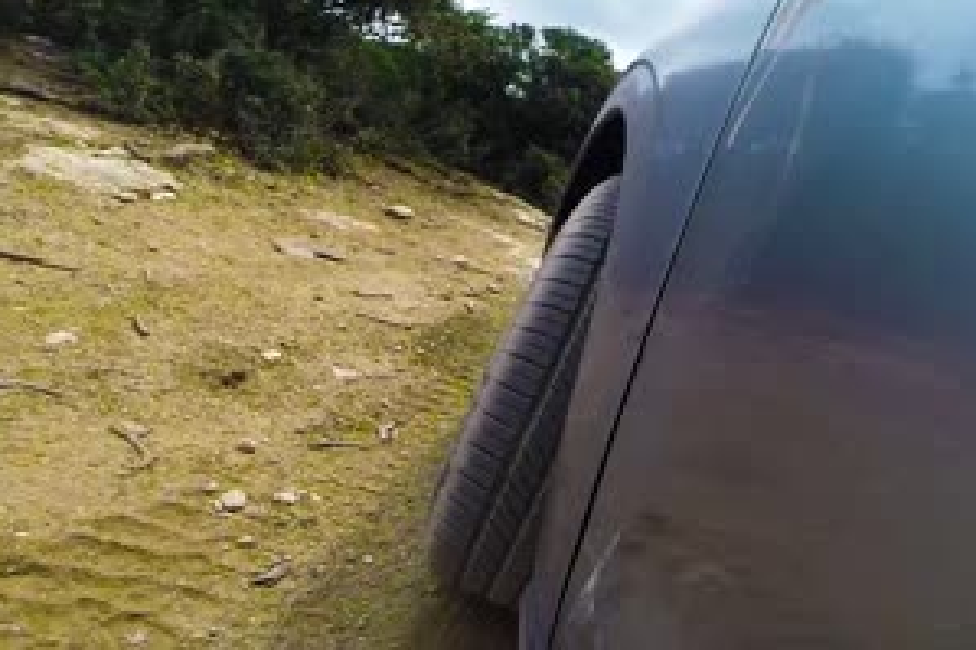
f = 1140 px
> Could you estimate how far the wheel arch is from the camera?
1.99 m.
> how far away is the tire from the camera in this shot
1.54 m.
